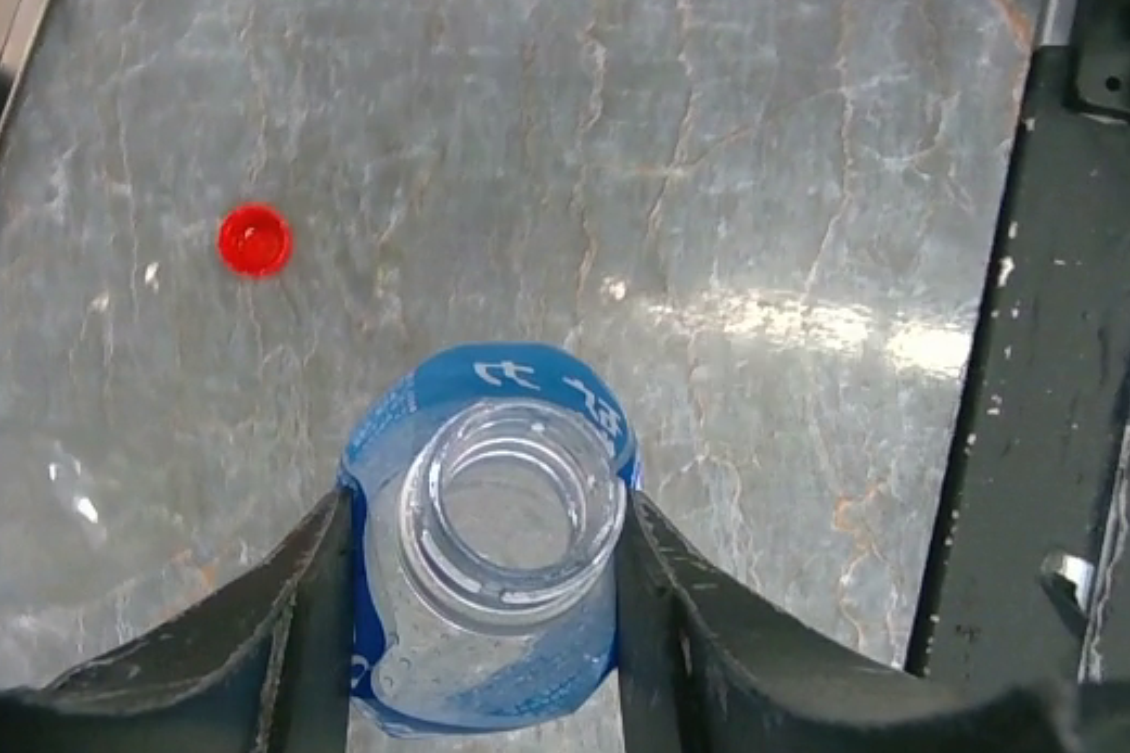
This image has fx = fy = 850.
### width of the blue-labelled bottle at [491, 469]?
roughly 1.5 inches

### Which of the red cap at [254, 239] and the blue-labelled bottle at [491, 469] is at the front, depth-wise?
the blue-labelled bottle

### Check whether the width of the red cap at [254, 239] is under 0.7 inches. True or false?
false

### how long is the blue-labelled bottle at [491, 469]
roughly 2.4 inches

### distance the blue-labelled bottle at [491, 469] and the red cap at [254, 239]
roughly 10.7 inches

